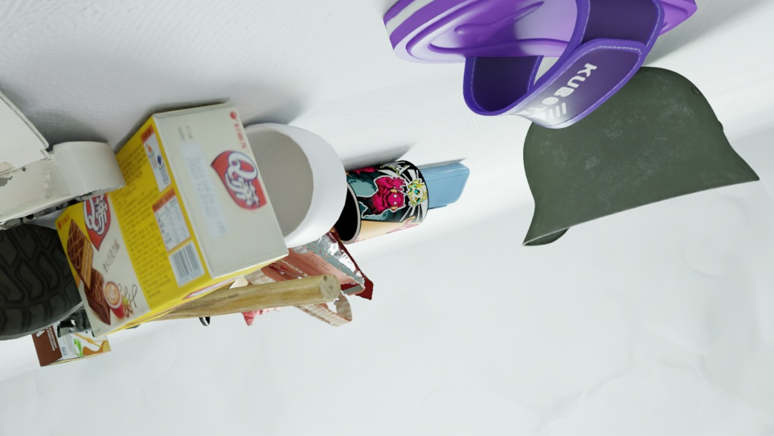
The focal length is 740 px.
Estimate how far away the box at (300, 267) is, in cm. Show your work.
Edge pixels: (239, 281), (372, 285)
True size ≈ 14.0 cm
Size in pixels = sqrt((372 - 239)^2 + (285 - 281)^2) = 133 px
Distance = focal length * true size / size in pixels = 740 * 14.0 / 133 = 77.9 cm
